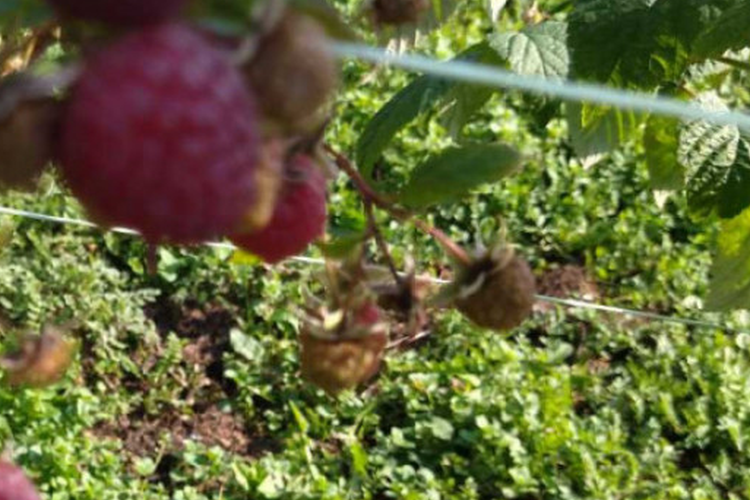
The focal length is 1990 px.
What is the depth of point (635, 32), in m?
0.362
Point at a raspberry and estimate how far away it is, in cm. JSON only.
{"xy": [161, 138], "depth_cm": 18.3}
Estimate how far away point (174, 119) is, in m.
0.181
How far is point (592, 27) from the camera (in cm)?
36.9
